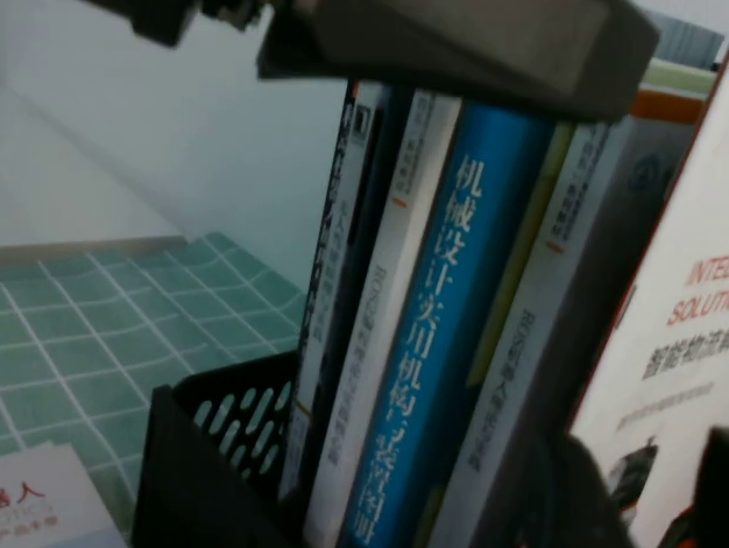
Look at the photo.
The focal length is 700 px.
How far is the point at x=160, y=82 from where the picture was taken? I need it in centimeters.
73.4 centimeters
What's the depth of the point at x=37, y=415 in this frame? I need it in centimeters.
41.9 centimeters
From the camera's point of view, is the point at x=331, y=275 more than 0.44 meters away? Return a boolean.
false
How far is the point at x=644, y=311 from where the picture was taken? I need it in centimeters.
15.6 centimeters
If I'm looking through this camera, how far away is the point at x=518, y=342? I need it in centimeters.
18.4 centimeters
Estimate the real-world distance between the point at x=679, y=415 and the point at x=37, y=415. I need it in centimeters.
36.0 centimeters
